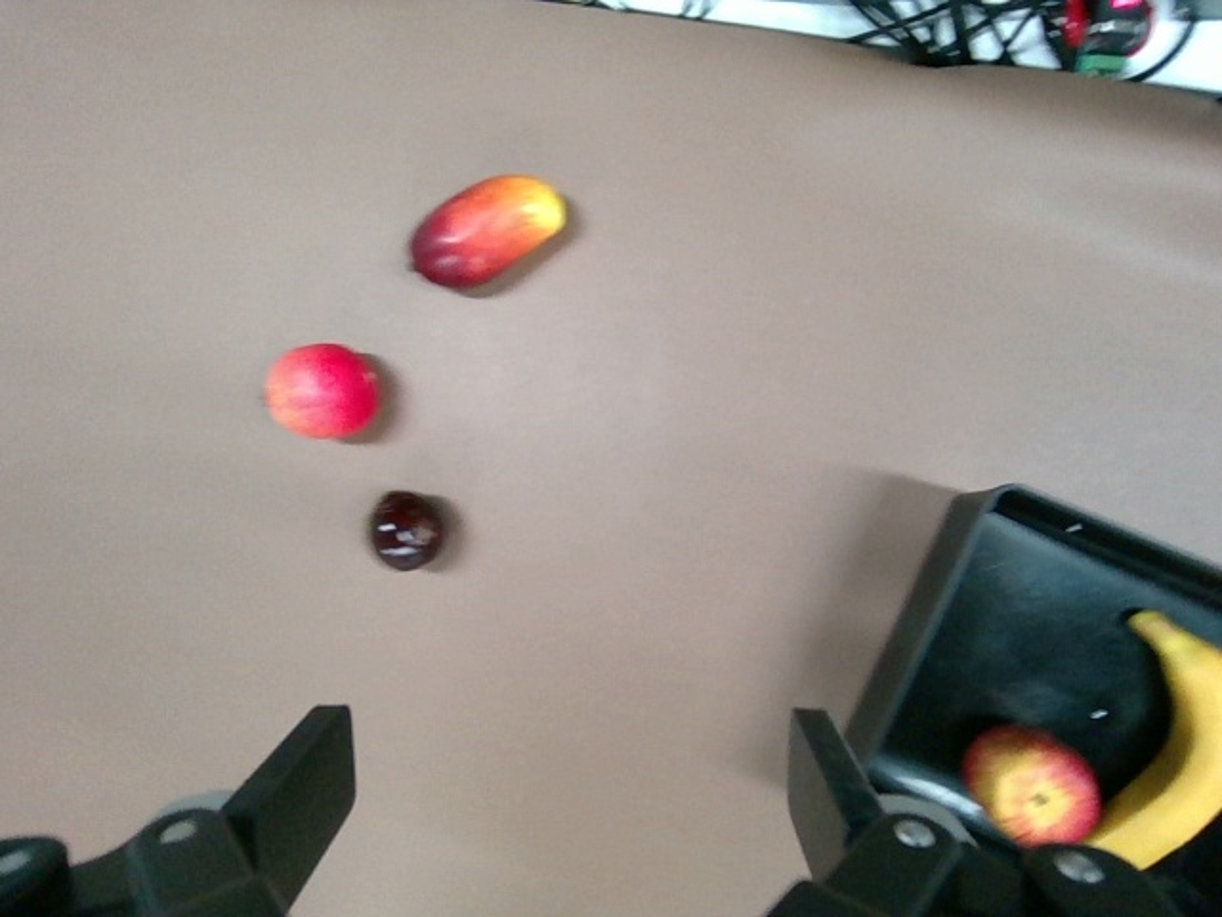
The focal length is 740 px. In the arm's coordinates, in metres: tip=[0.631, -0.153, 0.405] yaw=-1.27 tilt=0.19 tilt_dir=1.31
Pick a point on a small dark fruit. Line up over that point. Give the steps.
Small dark fruit: pixel (405, 524)
Going straight down, the gripper lands at: (692, 553)
Gap right in the image ≈ -0.209 m
Gap up in the image ≈ 0.027 m
Image right, in the arm's axes = (cos(yaw), sin(yaw)) = (cos(-1.27), sin(-1.27)) = (0.296, -0.955)
Image up, in the arm's axes = (-sin(yaw), cos(yaw)) = (0.955, 0.296)
Move = gap right × image right + gap up × image up = -0.209 × (0.296, -0.955) + 0.027 × (0.955, 0.296) = (-0.036, 0.208) m
New position = tip + move = (0.631, -0.153) + (-0.036, 0.208) = (0.595, 0.055) m
Distance to move = √((-0.036)² + 0.208²) = 0.211 m
Lined up to begin with (within 0.02 m)? 0.211 ≥ 0.02, so no
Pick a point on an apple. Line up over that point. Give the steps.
Apple: pixel (1033, 784)
Going straight down, the gripper lands at: (692, 553)
Gap right in the image ≈ 0.217 m
Gap up in the image ≈ -0.141 m
Image right, in the arm's axes = (cos(yaw), sin(yaw)) = (cos(-1.27), sin(-1.27)) = (0.296, -0.955)
Image up, in the arm's axes = (-sin(yaw), cos(yaw)) = (0.955, 0.296)
Move = gap right × image right + gap up × image up = 0.217 × (0.296, -0.955) + (-0.141) × (0.955, 0.296) = (-0.070, -0.249) m
New position = tip + move = (0.631, -0.153) + (-0.070, -0.249) = (0.561, -0.402) m
Distance to move = √((-0.070)² + (-0.249)²) = 0.259 m
Lined up to begin with (within 0.02 m)? 0.259 ≥ 0.02, so no
